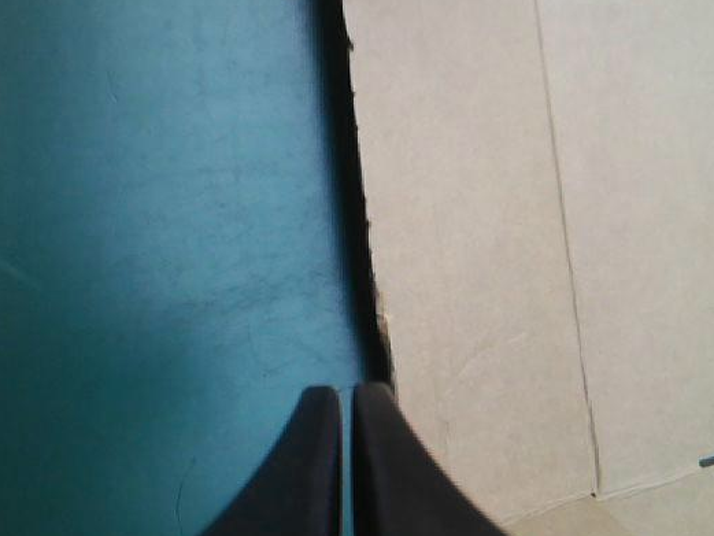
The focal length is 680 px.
| far object the point at <687, 34> vs the teal-green cover seen at <115, 236> | the point at <687, 34> |
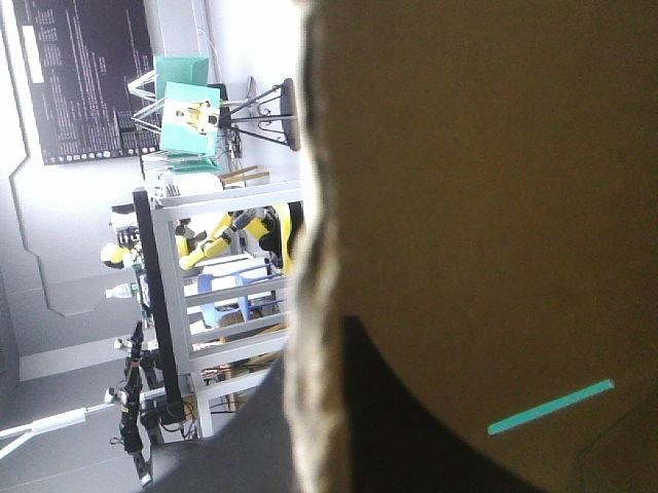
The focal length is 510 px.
| far object the point at <82, 383> vs the point at <275, 452> | the point at <82, 383> |
